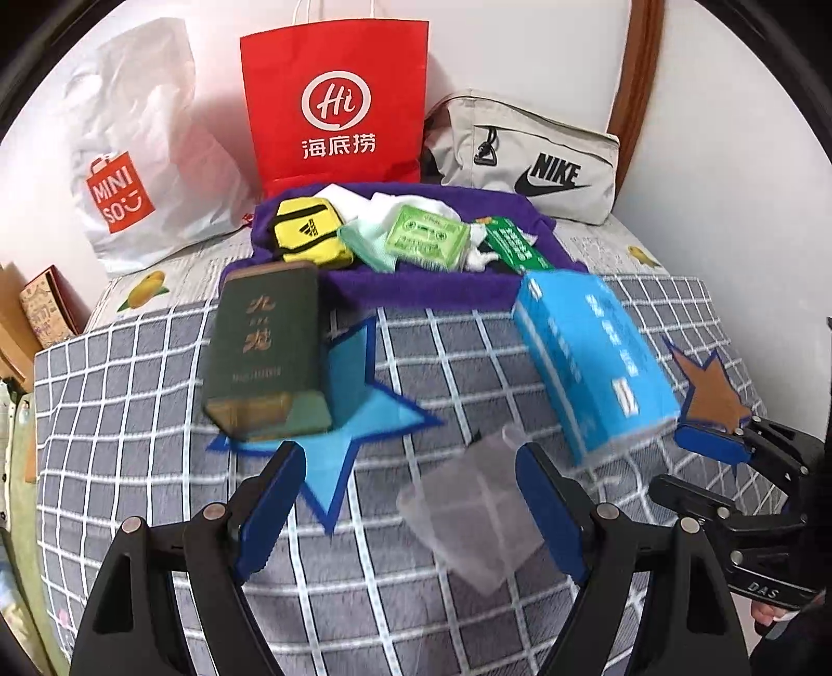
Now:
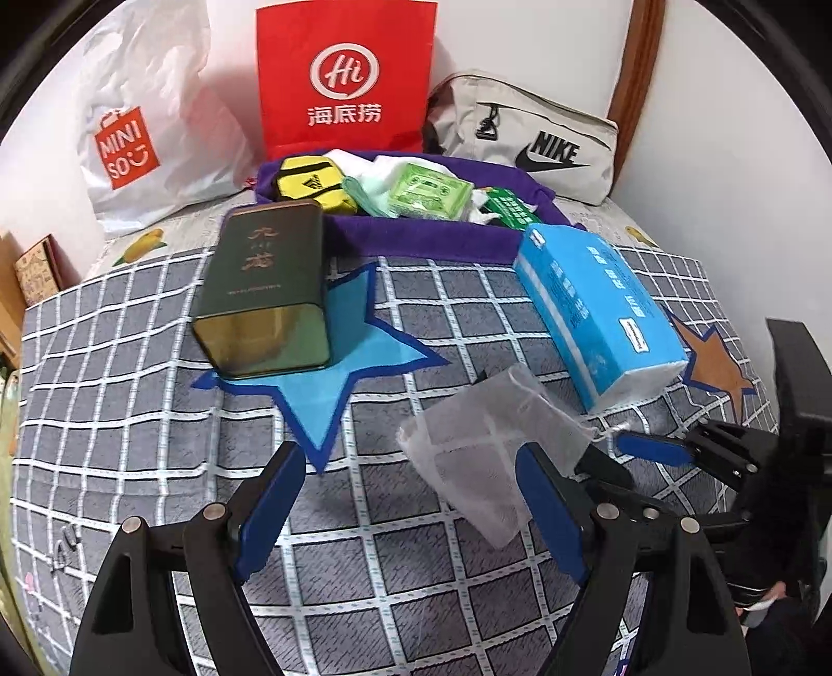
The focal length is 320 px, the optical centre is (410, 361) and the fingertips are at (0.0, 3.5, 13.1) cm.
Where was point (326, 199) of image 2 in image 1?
[322, 251]
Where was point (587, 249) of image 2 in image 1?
[585, 299]
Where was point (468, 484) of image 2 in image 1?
[460, 542]
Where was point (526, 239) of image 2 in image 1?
[524, 287]
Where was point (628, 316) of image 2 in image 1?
[621, 375]
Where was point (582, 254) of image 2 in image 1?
[579, 306]
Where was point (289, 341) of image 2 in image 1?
[293, 408]
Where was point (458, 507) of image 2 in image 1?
[451, 561]
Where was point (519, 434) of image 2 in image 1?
[509, 495]
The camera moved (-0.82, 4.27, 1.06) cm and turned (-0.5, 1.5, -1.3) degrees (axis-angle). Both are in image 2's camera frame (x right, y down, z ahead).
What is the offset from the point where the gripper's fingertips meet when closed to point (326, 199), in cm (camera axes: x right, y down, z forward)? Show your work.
Same point in image 1: (322, 251)
Lens distortion: too large to triangulate
Estimated depth ≈ 26.1 cm
Right of the camera ≈ -7.8 cm
Down from the camera ≈ -14.9 cm
From the fingertips = (right, down, depth) - fingertips = (-7.8, -14.9, 26.1) - (0.0, 3.5, 13.1) = (-7.8, -18.4, 13.0) cm
Between the fingers? no
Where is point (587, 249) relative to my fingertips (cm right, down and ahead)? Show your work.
Same point in image 1: (585, 299)
Lens distortion: too large to triangulate
Estimated depth ≈ 22.2 cm
Right of the camera ≈ 14.5 cm
Down from the camera ≈ -9.1 cm
From the fingertips = (right, down, depth) - fingertips = (14.5, -9.1, 22.2) - (0.0, 3.5, 13.1) = (14.5, -12.6, 9.1) cm
Between the fingers? no
